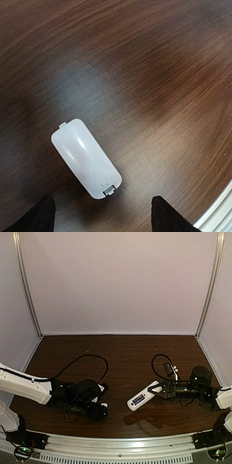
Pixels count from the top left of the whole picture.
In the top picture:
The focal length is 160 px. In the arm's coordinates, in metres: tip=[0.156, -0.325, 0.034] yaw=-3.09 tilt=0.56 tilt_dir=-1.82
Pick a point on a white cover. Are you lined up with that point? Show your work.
White cover: at (86, 158)
Spot straight below the gripper: (97, 195)
Gap right in the picture: about -0.008 m
Gap up in the picture: about 0.027 m
Picture right, in the arm's axes = (cos(yaw), sin(yaw)) = (cos(-3.09), sin(-3.09)) = (-0.999, -0.052)
Picture up, in the arm's axes = (-sin(yaw), cos(yaw)) = (0.052, -0.999)
Move = gap right * picture right + gap up * picture up = -0.008 * (-0.999, -0.052) + 0.027 * (0.052, -0.999) = (0.009, -0.027) m
New position = tip + move = (0.156, -0.325) + (0.009, -0.027) = (0.165, -0.352) m
Distance to move = sqrt(0.009^2 + (-0.027)^2) = 0.028 m
Lined up (within 0.02 m)? 0.028 >= 0.02, so no
